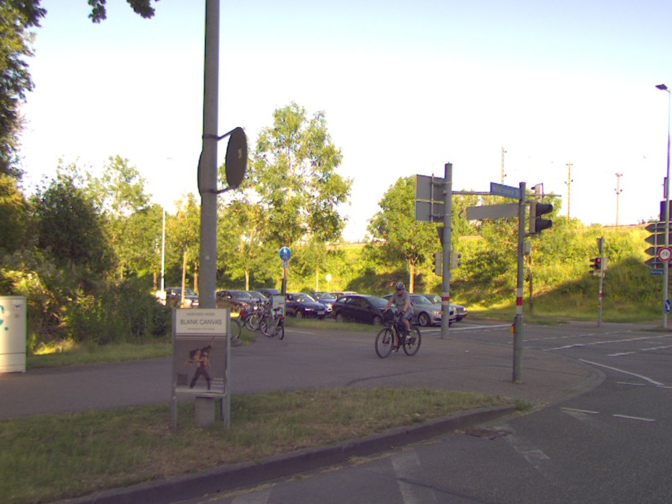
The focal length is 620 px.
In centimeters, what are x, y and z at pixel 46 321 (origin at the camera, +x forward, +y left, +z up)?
(1351, 657, -150)

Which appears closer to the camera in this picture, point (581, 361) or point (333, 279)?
point (581, 361)

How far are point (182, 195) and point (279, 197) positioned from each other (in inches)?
491

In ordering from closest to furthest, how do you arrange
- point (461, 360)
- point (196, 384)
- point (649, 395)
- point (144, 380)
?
point (196, 384), point (144, 380), point (649, 395), point (461, 360)

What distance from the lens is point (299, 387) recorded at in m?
8.90

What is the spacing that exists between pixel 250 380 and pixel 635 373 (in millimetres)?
8591

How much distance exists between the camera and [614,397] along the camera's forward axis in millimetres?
9763

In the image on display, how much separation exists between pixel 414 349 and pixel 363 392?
286 inches

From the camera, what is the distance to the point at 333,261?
74.9m

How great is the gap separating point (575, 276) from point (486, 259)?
32.9ft

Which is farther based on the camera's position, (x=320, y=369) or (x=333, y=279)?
(x=333, y=279)

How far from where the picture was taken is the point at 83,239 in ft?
87.2

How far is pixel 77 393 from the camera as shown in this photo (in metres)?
7.60

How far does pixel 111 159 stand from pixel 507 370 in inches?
1582

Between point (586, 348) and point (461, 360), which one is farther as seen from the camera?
point (586, 348)

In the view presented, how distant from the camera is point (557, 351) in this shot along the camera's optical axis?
18500mm

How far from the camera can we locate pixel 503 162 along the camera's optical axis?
62.9 meters

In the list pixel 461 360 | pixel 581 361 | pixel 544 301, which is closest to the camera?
pixel 461 360

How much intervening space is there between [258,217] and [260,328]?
917 centimetres

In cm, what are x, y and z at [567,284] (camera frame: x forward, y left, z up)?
(4880, -1724, -244)

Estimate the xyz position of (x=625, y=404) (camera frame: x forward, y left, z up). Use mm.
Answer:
(9128, -4059, -2089)

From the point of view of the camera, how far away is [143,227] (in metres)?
45.2

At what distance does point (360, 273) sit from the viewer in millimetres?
68469
